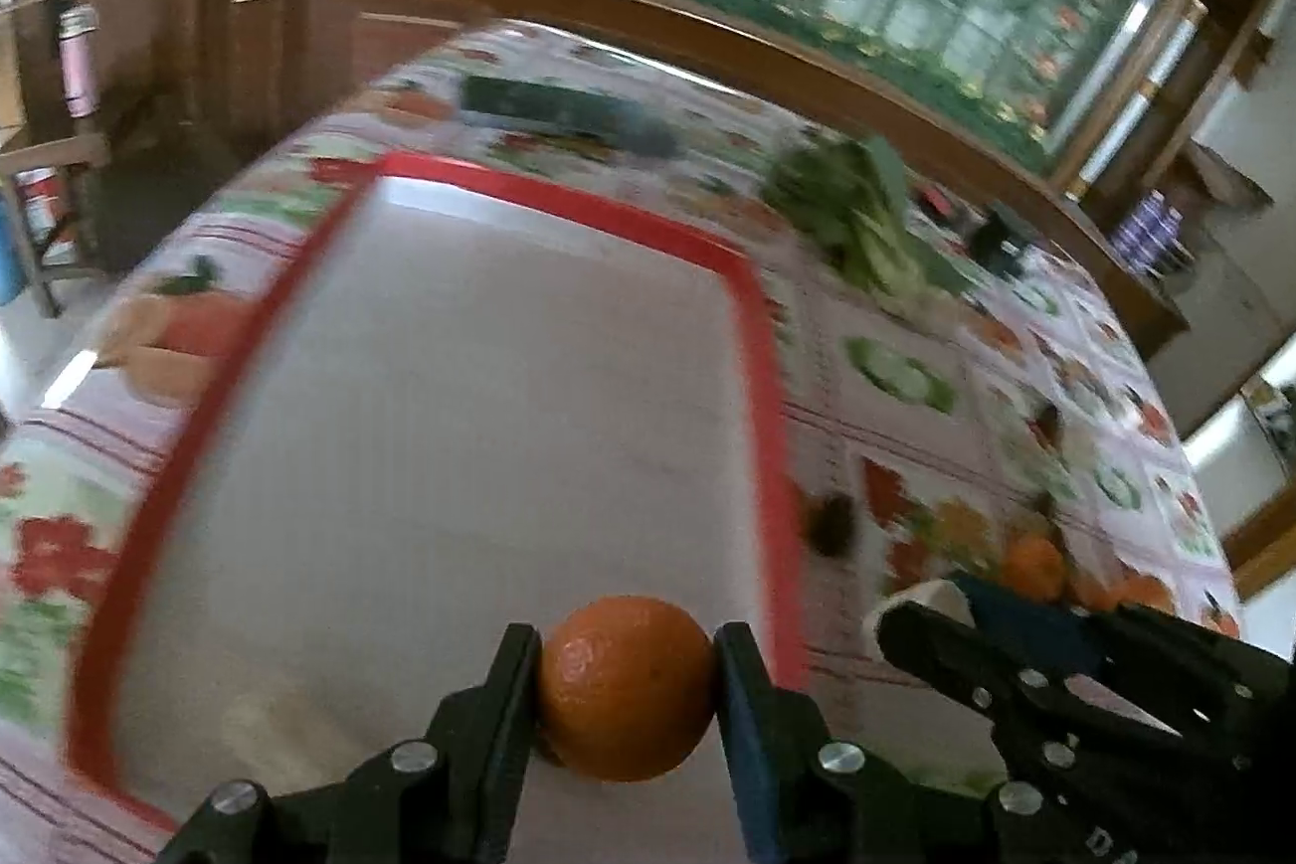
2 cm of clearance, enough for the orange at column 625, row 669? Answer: No
